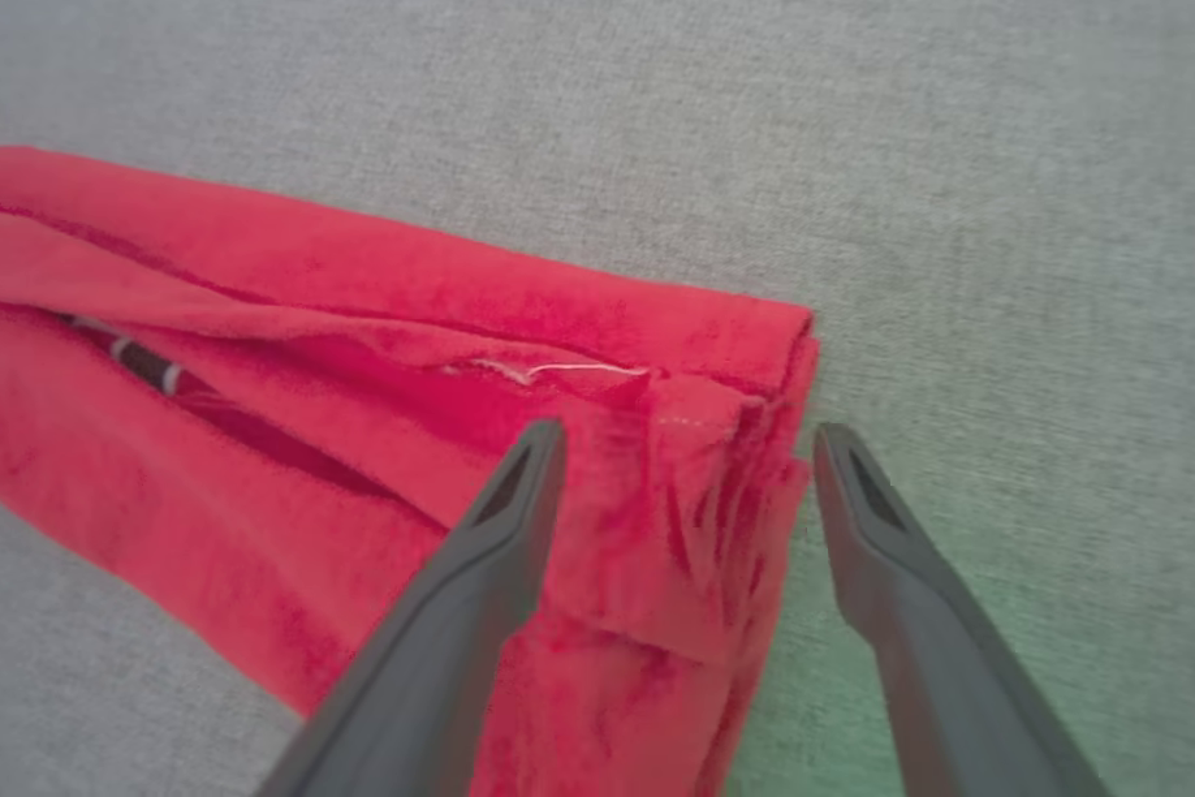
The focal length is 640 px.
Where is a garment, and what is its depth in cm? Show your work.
Pixel: (238, 289)
Edge pixels: (250, 677), (348, 211)
Span in pixels = sqrt((348 - 250)^2 + (677 - 211)^2) = 476 px
Actual span: about 10.6 cm
Depth = focal length * actual span / span in pixels = 640 * 10.6 / 476 = 14.3 cm
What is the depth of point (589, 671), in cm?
11.9
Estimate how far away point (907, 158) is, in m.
0.161
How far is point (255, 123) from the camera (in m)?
0.193
